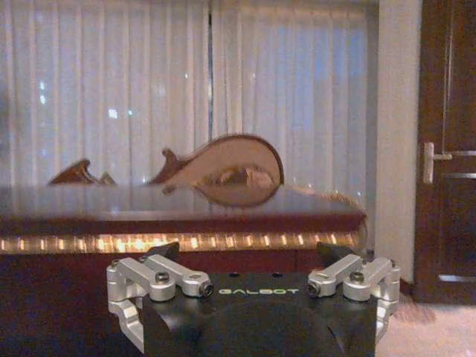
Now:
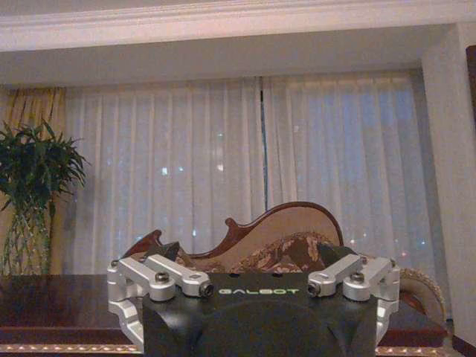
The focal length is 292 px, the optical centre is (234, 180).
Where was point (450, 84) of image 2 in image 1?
[403, 17]
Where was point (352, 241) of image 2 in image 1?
[294, 177]
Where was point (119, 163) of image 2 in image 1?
[40, 83]
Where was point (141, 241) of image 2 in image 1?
[67, 172]
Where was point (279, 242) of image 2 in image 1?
[218, 173]
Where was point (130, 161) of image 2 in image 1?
[54, 82]
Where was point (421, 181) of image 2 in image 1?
[363, 123]
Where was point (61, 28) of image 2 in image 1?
out of view
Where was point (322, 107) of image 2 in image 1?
[275, 37]
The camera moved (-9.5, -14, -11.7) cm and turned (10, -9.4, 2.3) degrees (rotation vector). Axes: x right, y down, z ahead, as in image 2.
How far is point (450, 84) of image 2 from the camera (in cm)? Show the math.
In image 1: (403, 17)
Lens distortion: small
Corrected for the turn = (403, 17) rotated by (-10, 9.4, -2.3) degrees = (450, 57)
Disparity in y = 57 - 84 = -27 px
Pixels from centre = 57 - 180 = -123 px
Depth = (focal length * move down - pixels from centre * move ahead) / disparity = (292 * (-14) - (-123) * (-11.7)) / (-27) = (-4088 - 1439.1) / (-27) = -5527.1 / (-27) = 204.7 cm
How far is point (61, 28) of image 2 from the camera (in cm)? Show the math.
In image 1: out of view, so can't triangulate
Estimated depth ≈ 219.6 cm
